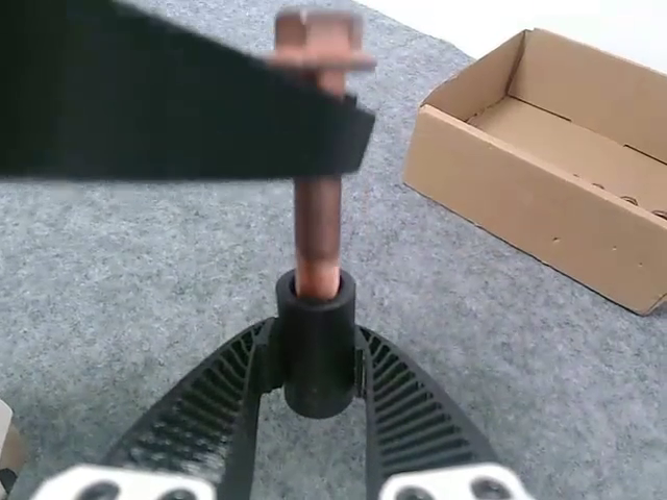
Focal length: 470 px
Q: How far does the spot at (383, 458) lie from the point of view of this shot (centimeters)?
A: Roughly 8.4 cm from the viewpoint.
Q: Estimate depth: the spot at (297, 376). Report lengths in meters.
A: The depth is 0.122 m.
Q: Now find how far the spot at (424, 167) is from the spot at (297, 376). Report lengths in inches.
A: Around 9.7 in.
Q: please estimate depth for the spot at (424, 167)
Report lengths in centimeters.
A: The depth is 34.0 cm.
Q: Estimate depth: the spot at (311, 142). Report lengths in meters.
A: Estimated at 0.086 m.
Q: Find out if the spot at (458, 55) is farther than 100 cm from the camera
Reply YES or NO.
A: NO
